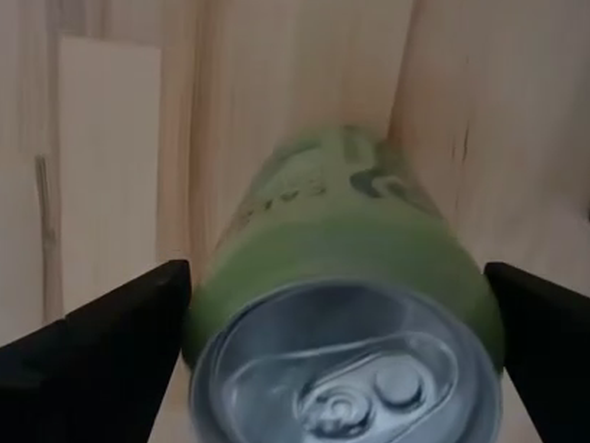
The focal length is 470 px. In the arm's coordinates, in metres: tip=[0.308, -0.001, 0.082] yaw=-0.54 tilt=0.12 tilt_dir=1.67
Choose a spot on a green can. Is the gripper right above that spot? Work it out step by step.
Green can: at (339, 244)
Where the gripper would land: (342, 284)
Error right in the picture ≈ -0.001 m
Error up in the picture ≈ 0.017 m
Picture right, in the arm's axes = (cos(yaw), sin(yaw)) = (cos(-0.54), sin(-0.54)) = (0.858, -0.514)
Picture up, in the arm's axes = (-sin(yaw), cos(yaw)) = (0.514, 0.858)
Move = error right · picture right + error up · picture up = -0.001 · (0.858, -0.514) + 0.017 · (0.514, 0.858) = (0.008, 0.015) m
Target = tip + move = (0.308, -0.001) + (0.008, 0.015) = (0.316, 0.014) m
Length of the move = √(0.008² + 0.015²) = 0.017 m
Lined up (within 0.02 m)? 0.017 < 0.02, so yes
